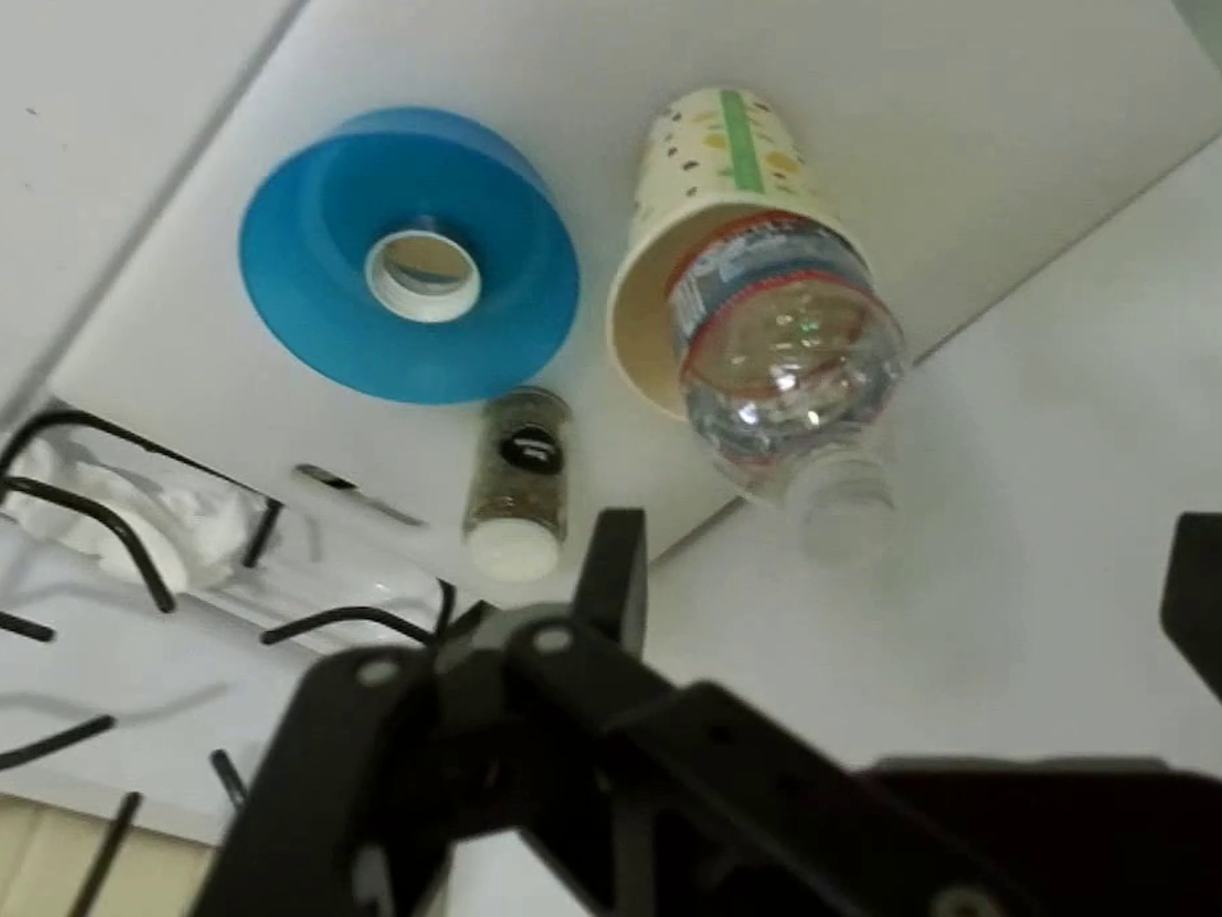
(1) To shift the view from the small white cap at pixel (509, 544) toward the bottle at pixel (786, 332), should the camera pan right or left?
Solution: Right.
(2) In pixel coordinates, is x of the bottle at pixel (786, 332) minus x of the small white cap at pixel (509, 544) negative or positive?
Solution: Positive.
